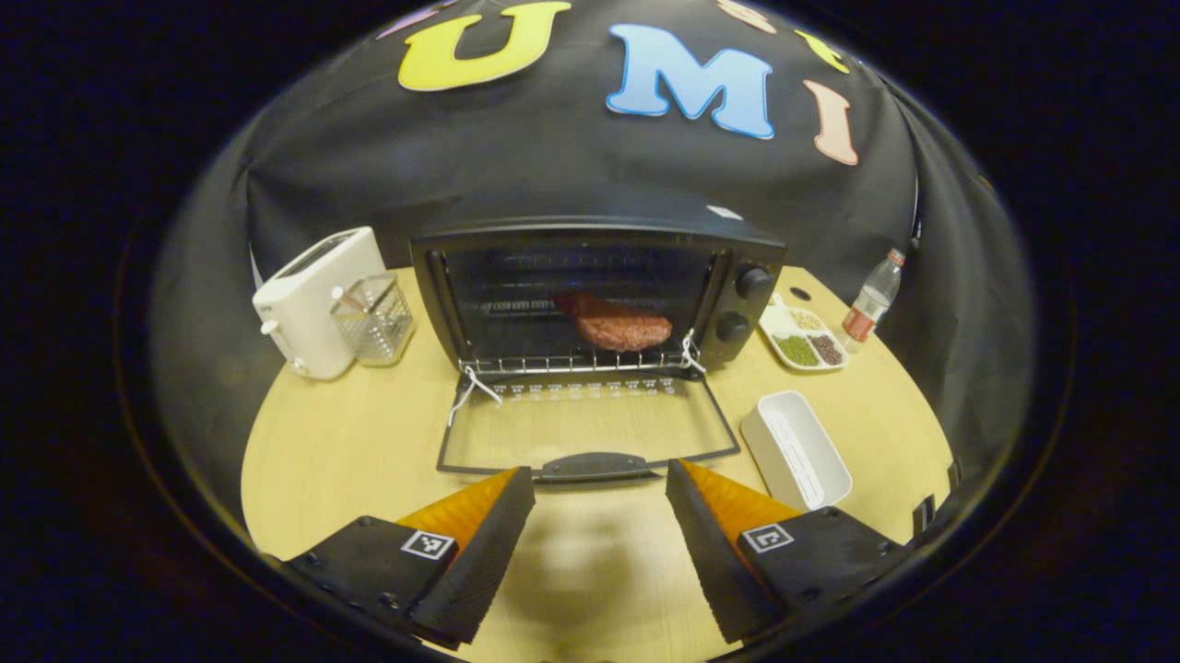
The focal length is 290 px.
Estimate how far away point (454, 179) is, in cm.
42.9
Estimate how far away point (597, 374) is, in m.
0.345
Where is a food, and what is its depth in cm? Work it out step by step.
Position in the image: (620, 328)
Edges: (562, 311), (663, 341)
Apparent span = sqrt((663 - 562)^2 + (341 - 311)^2) = 105 px
Physical span: about 11.6 cm
Distance = focal length * physical span / apparent span = 290 * 11.6 / 105 = 32.0 cm
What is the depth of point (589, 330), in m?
0.302
